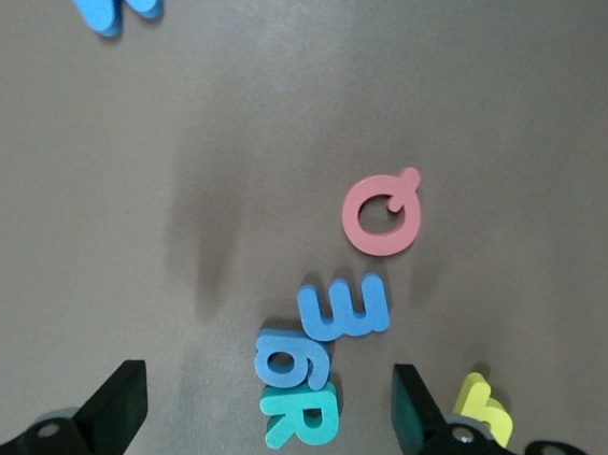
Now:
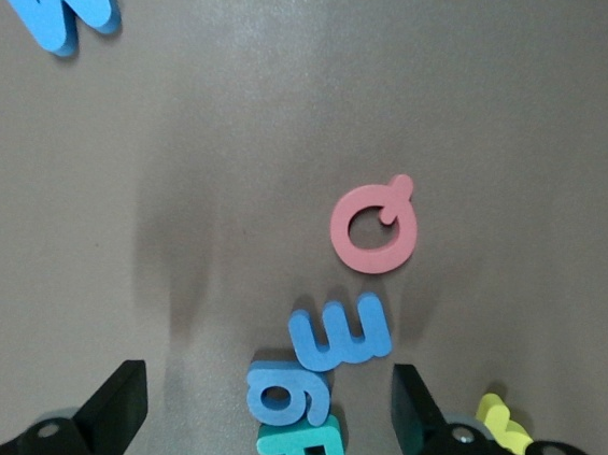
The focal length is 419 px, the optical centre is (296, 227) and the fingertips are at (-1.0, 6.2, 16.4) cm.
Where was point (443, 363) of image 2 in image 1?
[435, 342]
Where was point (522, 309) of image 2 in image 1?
[511, 297]
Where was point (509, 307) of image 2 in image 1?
[499, 295]
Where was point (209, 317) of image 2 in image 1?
[225, 287]
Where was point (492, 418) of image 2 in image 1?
[474, 394]
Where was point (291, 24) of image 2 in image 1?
[320, 22]
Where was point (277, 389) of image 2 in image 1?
[282, 355]
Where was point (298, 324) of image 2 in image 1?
[306, 297]
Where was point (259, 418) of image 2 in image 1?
[264, 380]
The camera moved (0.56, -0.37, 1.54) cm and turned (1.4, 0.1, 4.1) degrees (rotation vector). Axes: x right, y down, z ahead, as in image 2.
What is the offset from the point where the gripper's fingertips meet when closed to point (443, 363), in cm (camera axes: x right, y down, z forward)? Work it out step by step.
Match in image 1: (435, 342)
Lens distortion: small
Corrected for the turn = (435, 342) rotated by (-1.4, -0.1, -4.1) degrees = (443, 343)
Parallax in y = 343 - 363 = -20 px
Pixels from centre = 343 - 227 = 116 px
Depth = (focal length * move down - pixels from centre * move ahead) / parallax = (419 * (-0.37) - 116 * 1.54) / (-20) = (-155.03 - 178.64) / (-20) = -333.67 / (-20) = 16.7 cm
Right of the camera = (x - centre x) * depth / focal length = (443 - 296) * 16.7 / 419 = 5.9 cm
Down from the camera = (y - centre y) * depth / focal length = (363 - 227) * 16.7 / 419 = 5.4 cm
From the fingertips = (right, down, depth) - fingertips = (5.9, 5.4, 16.7) - (-1.0, 6.2, 16.4) = (6.9, -0.8, 0.3) cm
Between the fingers? no
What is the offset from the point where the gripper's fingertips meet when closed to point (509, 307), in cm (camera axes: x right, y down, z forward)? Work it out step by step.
Match in image 1: (499, 295)
Lens distortion: small
Corrected for the turn = (499, 295) rotated by (-1.4, -0.1, -4.1) degrees = (504, 291)
Parallax in y = 291 - 307 = -16 px
Pixels from centre = 291 - 227 = 64 px
Depth = (focal length * move down - pixels from centre * move ahead) / parallax = (419 * (-0.37) - 64 * 1.54) / (-16) = (-155.03 - 98.56) / (-16) = -253.59 / (-16) = 15.8 cm
Right of the camera = (x - centre x) * depth / focal length = (509 - 296) * 15.8 / 419 = 8.0 cm
Down from the camera = (y - centre y) * depth / focal length = (307 - 227) * 15.8 / 419 = 3.0 cm
From the fingertips = (right, down, depth) - fingertips = (8.0, 3.0, 15.8) - (-1.0, 6.2, 16.4) = (9.0, -3.2, -0.6) cm
Between the fingers? no
